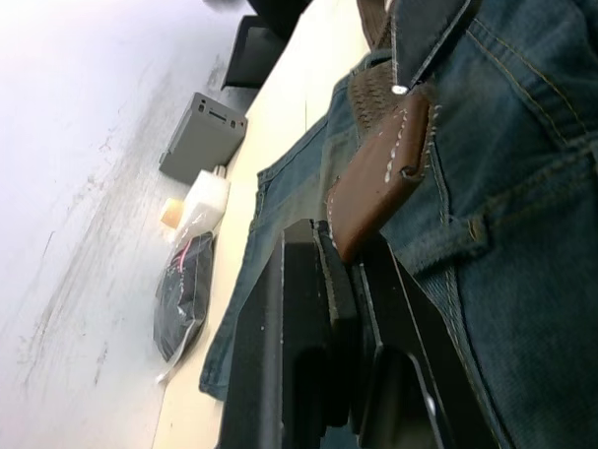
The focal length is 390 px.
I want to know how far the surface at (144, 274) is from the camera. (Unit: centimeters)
65.6 cm.
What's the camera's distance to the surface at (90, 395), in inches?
20.5 in.
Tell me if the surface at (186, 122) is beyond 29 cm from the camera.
Yes.
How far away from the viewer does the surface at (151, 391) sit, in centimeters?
56.0 cm.
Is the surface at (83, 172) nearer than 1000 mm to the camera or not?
Yes.
